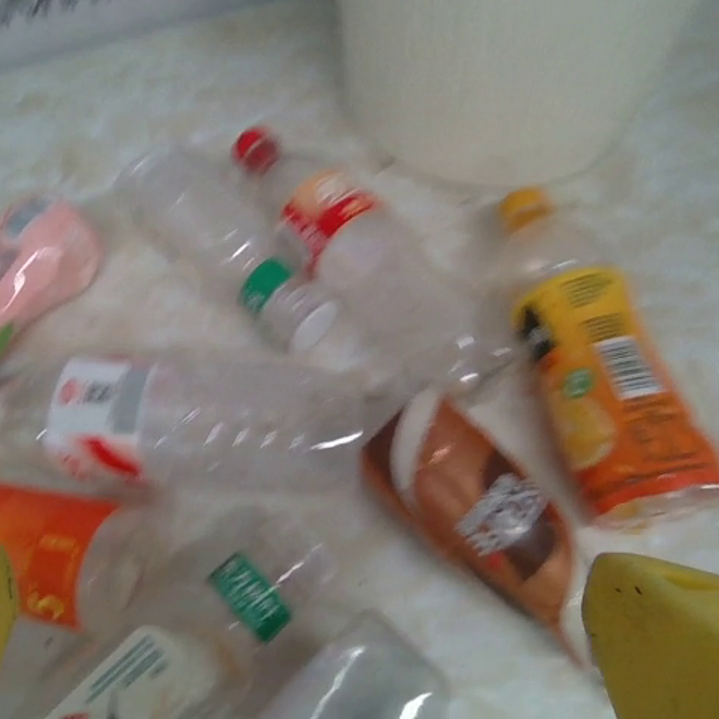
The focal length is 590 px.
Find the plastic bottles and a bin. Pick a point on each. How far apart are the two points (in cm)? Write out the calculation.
Plastic bottles: pixel (214, 420), depth ≈ 28.8 cm
Bin: pixel (499, 75), depth ≈ 34.1 cm
Difference in the image plane ≈ 25.2 cm
Depth difference = 34.1 − 28.8 = 5.3 cm
Straight-line distance = √(difference in the image plane² + depth difference²) = √(25.2² + 5.3²) = 25.8 cm
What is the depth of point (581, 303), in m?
0.299
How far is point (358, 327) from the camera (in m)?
0.370
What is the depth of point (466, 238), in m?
0.403
